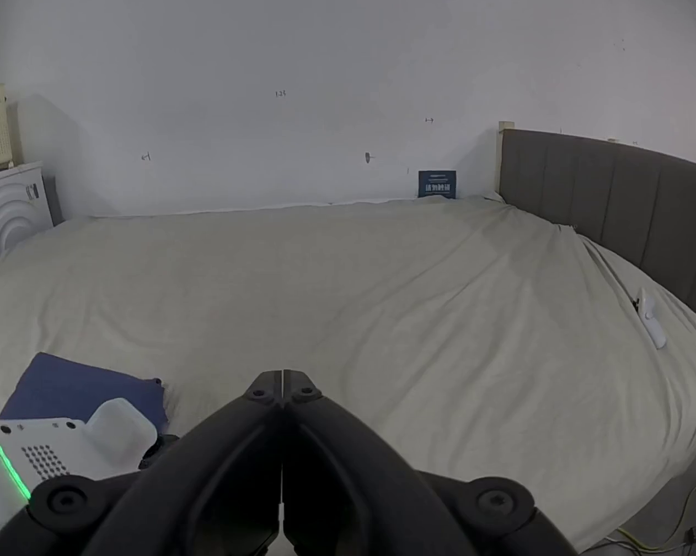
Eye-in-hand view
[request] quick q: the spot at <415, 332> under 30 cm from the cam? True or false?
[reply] false
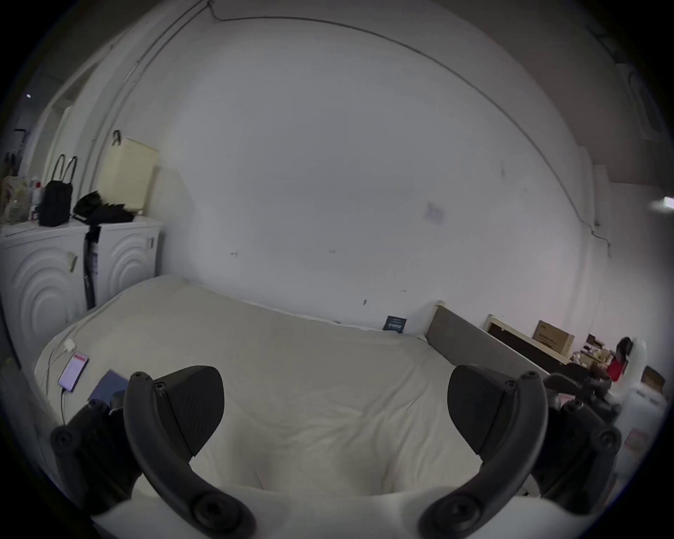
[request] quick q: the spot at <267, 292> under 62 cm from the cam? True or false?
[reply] false
